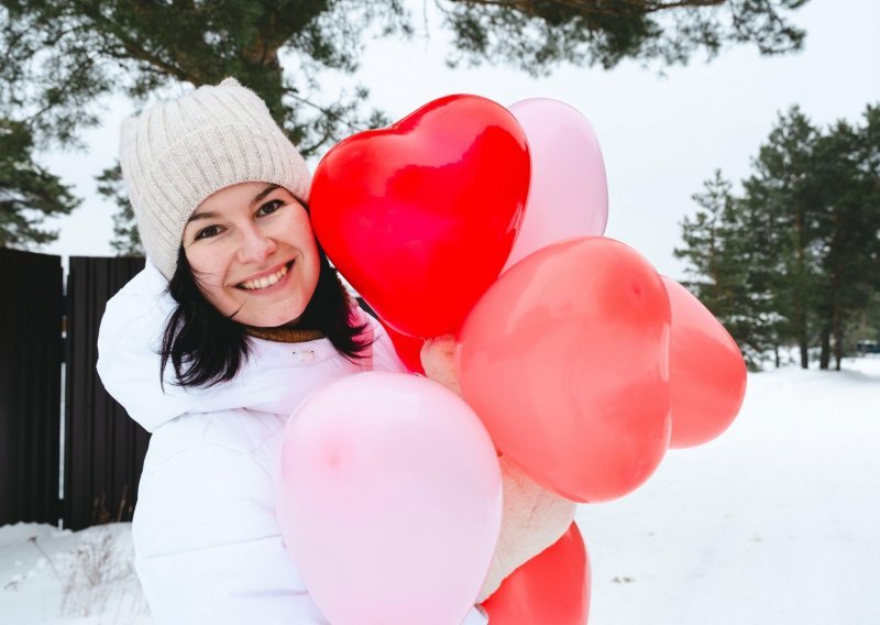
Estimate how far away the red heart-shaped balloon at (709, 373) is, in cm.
117.8
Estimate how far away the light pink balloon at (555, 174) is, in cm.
115.6
